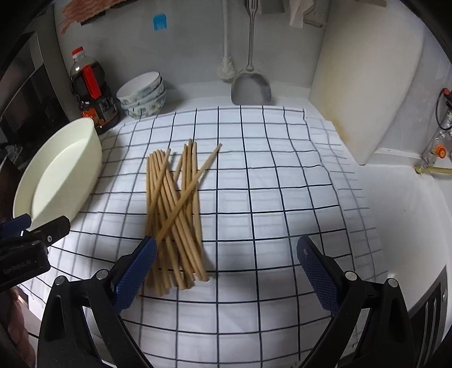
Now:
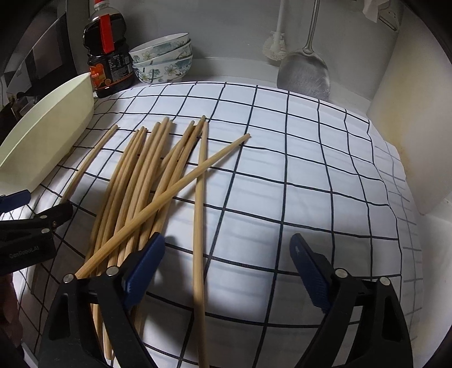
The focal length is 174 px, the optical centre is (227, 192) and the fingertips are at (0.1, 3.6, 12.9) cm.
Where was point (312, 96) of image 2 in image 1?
[257, 104]
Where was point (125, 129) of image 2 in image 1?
[137, 157]
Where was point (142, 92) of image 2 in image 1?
[137, 127]
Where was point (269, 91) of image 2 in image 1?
[227, 109]
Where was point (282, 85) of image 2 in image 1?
[235, 99]
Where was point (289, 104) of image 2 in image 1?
[242, 115]
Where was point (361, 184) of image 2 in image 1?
[298, 157]
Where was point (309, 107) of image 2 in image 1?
[256, 114]
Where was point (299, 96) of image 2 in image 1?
[248, 107]
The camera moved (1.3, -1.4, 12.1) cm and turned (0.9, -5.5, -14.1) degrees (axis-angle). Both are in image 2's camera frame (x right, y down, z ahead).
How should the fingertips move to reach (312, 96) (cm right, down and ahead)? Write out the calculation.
Match in image 1: (257, 104)
Lens distortion: too large to triangulate
Estimated depth: about 22.5 cm
Right of the camera: about 13.8 cm
Down from the camera: about -15.5 cm
Offset = (right, down, depth) - fingertips = (13.8, -15.5, 22.5) - (0.1, 3.6, 12.9) = (13.7, -19.1, 9.6) cm
Between the fingers? no
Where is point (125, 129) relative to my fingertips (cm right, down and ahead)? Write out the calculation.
Match in image 1: (137, 157)
Lens distortion: too large to triangulate
Estimated depth: about 19.3 cm
Right of the camera: about -13.6 cm
Down from the camera: about -8.5 cm
Offset = (right, down, depth) - fingertips = (-13.6, -8.5, 19.3) - (0.1, 3.6, 12.9) = (-13.7, -12.1, 6.4) cm
Between the fingers? no
